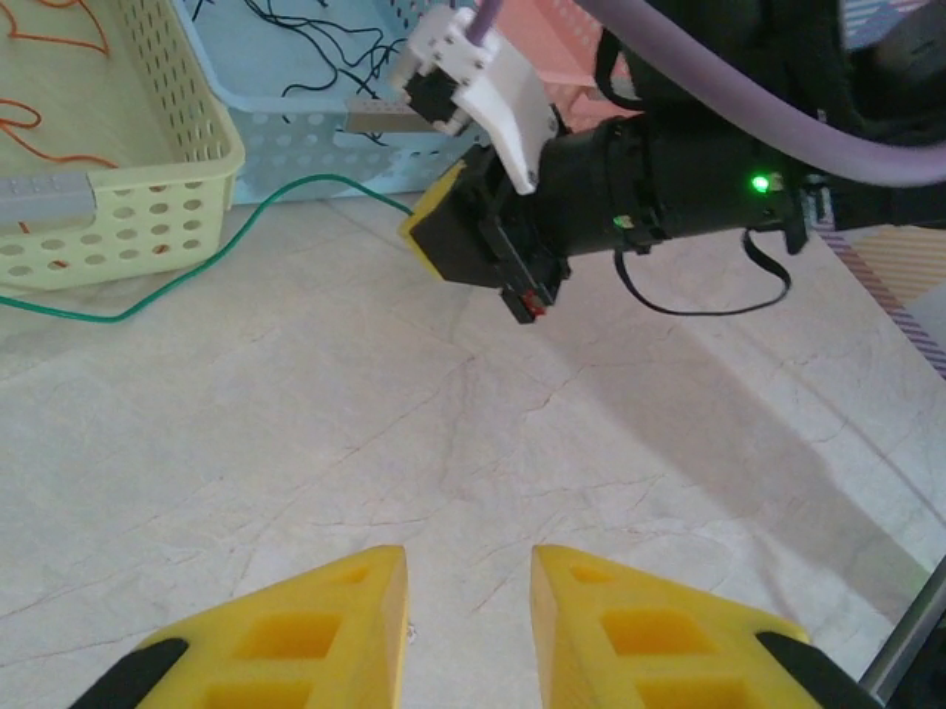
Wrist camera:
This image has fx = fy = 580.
[request] Shift the hand to face the blue basket at [297, 136]: how much over and up or down? Report lengths in cm. Digits only. Positive means right and up.
[reply] -8.9, 4.3
[request] If we only count the gripper's forward direction, how far is the blue basket at [297, 136] from the fingertips? Report lengths in cm. Digits only.
[reply] 26.2
[request] Report the distance the yellow basket at [139, 107] lies ahead of the fingertips along the gripper's heading. Report lengths in cm. Digits only.
[reply] 31.4
[request] What lateral offset do the fingertips have to make up to be aligned with the yellow basket at [139, 107]? Report lengths in cm. Digits only. Count right as positive.
[reply] -19.8
